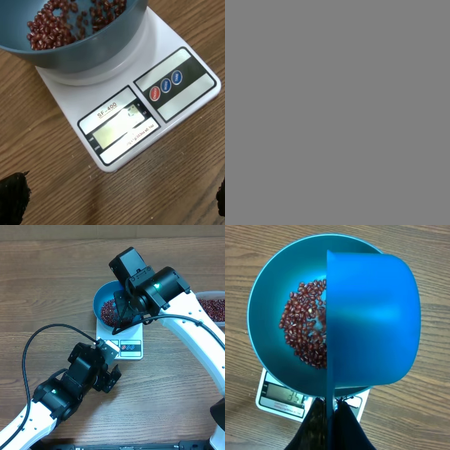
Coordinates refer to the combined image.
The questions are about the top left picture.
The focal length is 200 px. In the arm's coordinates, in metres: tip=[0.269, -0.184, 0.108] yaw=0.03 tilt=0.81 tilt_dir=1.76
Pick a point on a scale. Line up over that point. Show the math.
Scale: pixel (173, 37)
Where the gripper would land: (144, 185)
Gap right in the image ≈ 0.036 m
Gap up in the image ≈ 0.154 m
Image right, in the arm's axes = (cos(yaw), sin(yaw)) = (cos(0.03), sin(0.03)) = (1.000, 0.030)
Image up, in the arm's axes = (-sin(yaw), cos(yaw)) = (-0.030, 1.000)
Move = gap right × image right + gap up × image up = 0.036 × (1.000, 0.030) + 0.154 × (-0.030, 1.000) = (0.031, 0.155) m
New position = tip + move = (0.269, -0.184) + (0.031, 0.155) = (0.300, -0.029) m
Length of the move = √(0.031² + 0.155²) = 0.158 m
Already lined up (within 0.02 m)? 0.158 ≥ 0.02, so no
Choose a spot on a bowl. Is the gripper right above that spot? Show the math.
Bowl: pixel (83, 53)
Where the gripper would land: (144, 185)
Gap right in the image ≈ -0.038 m
Gap up in the image ≈ 0.094 m
Image right, in the arm's axes = (cos(yaw), sin(yaw)) = (cos(0.03), sin(0.03)) = (1.000, 0.030)
Image up, in the arm's axes = (-sin(yaw), cos(yaw)) = (-0.030, 1.000)
Move = gap right × image right + gap up × image up = -0.038 × (1.000, 0.030) + 0.094 × (-0.030, 1.000) = (-0.041, 0.093) m
New position = tip + move = (0.269, -0.184) + (-0.041, 0.093) = (0.228, -0.091) m
Length of the move = √((-0.041)² + 0.093²) = 0.102 m
Lined up (within 0.02 m)? 0.102 ≥ 0.02, so no
